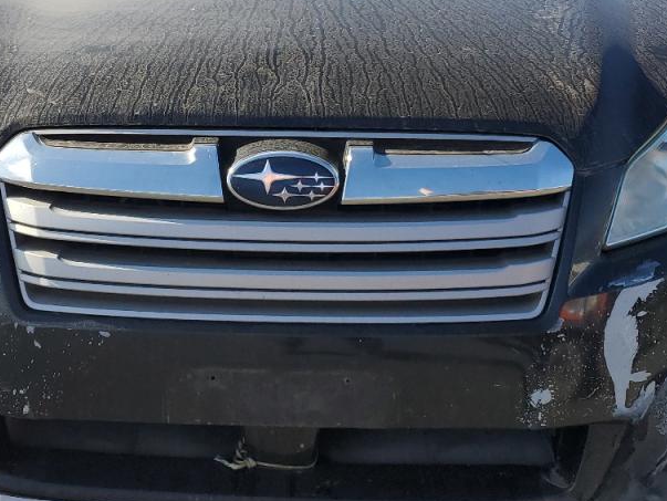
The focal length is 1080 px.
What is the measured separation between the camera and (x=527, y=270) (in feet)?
5.46

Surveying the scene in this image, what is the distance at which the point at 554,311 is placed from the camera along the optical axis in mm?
1665

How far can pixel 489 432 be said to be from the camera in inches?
69.6

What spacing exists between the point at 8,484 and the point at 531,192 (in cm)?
94

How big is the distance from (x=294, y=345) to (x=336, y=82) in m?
0.43

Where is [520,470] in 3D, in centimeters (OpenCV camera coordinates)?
(30, 35, 178)

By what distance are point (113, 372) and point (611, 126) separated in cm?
88

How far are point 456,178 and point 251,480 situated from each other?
575mm

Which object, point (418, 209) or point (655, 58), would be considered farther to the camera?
point (655, 58)

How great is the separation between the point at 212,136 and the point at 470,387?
545mm

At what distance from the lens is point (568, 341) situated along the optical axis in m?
1.67

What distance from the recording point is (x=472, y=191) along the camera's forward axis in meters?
1.64

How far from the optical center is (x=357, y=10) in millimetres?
2027

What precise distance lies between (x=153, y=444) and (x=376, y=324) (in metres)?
0.42

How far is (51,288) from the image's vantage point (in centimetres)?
163

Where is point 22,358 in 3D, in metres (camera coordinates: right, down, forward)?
(-0.47, 0.16, 1.63)

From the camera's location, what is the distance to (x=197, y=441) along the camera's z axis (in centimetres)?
175

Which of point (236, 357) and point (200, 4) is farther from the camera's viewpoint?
point (200, 4)

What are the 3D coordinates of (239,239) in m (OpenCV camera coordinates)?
(-0.14, -0.02, 1.61)

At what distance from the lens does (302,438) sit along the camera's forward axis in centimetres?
172

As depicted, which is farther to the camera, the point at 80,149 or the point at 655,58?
the point at 655,58
